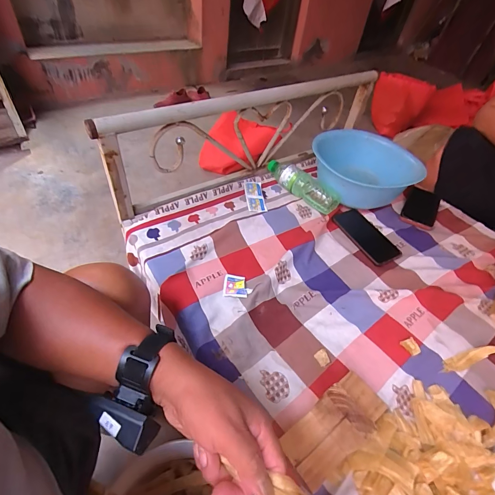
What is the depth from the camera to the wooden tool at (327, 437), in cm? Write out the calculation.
Opposite edges: (373, 390), (295, 468)
True size across the view ~ 14.5 cm
Size in pixels = sqrt((373 - 295)**2 + (468 - 390)**2) = 110 px
Focal length ~ 300 px
Distance from the camera = focal length * true size / size in pixels = 300 * 14.5 / 110 = 39.5 cm
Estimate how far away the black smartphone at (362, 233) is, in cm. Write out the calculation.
Opposite edges: (341, 212), (390, 261)
True size across the view ~ 16.8 cm
Size in pixels = sqrt((390 - 341)**2 + (261 - 212)**2) = 69 px
Distance from the camera = focal length * true size / size in pixels = 300 * 16.8 / 69 = 73.0 cm
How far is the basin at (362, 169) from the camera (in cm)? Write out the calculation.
Opposite edges: (317, 169), (426, 169)
True size across the view ~ 29.8 cm
Size in pixels = 426 - 317 = 109 px
Distance from the camera = focal length * true size / size in pixels = 300 * 29.8 / 109 = 82.0 cm
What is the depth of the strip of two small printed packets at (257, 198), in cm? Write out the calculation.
Opposite edges: (251, 181), (258, 212)
True size across the view ~ 8.3 cm
Size in pixels = sqrt((258 - 251)**2 + (212 - 181)**2) = 32 px
Distance from the camera = focal length * true size / size in pixels = 300 * 8.3 / 32 = 77.8 cm
